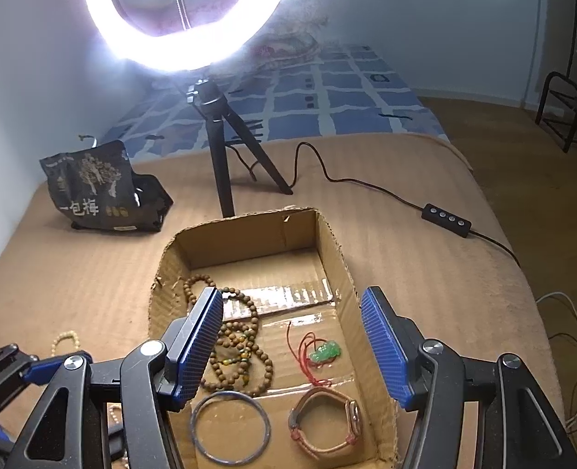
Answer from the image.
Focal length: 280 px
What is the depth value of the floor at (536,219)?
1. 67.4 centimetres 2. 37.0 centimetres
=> 1.
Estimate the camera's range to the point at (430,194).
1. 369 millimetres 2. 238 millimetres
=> 1.
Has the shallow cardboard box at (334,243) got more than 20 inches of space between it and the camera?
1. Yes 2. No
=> 2.
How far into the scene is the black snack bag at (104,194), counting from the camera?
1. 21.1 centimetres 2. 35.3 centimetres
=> 2.
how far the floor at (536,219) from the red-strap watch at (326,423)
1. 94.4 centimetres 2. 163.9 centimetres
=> 1.
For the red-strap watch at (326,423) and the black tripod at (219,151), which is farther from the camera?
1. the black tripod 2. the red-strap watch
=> 1.
